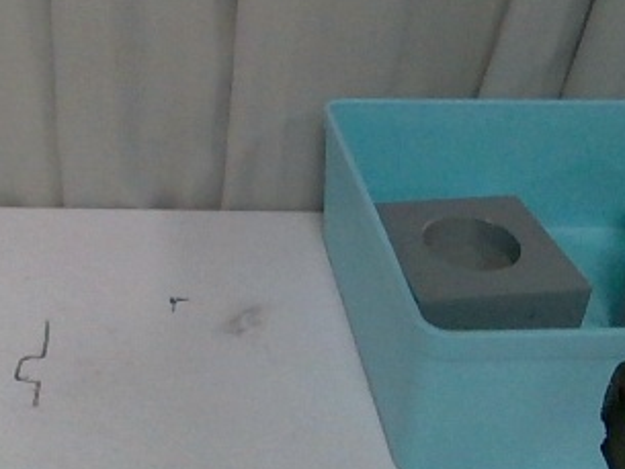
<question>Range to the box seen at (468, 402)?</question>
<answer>38.4 cm</answer>
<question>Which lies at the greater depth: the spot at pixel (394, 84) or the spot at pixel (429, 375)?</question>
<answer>The spot at pixel (394, 84)</answer>
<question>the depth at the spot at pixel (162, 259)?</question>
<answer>54.9 cm</answer>
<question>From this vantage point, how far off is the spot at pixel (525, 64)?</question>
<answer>55.9 cm</answer>
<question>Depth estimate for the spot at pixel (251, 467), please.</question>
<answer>41.4 cm</answer>
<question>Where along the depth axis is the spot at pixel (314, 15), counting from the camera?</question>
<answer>51.1 cm</answer>
